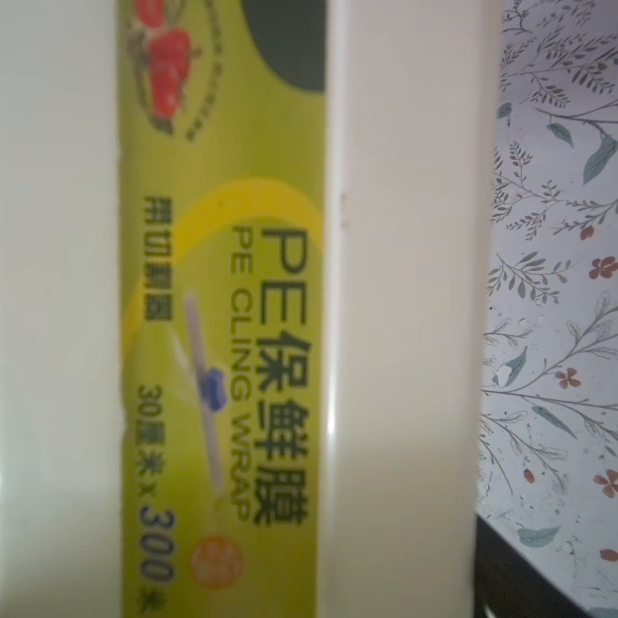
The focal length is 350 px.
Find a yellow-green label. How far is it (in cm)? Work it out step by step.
Position in the image: (193, 241)
Edge pixels: (123, 308), (321, 309)
Apparent span = √((321 - 123)² + (309 - 308)²) = 198 px
Actual span ≈ 3.0 cm
Depth = focal length · actual span / apparent span = 350 · 3.0 / 198 = 5.3 cm
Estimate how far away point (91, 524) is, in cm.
5.5
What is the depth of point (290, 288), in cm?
5.4
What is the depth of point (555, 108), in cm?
32.4
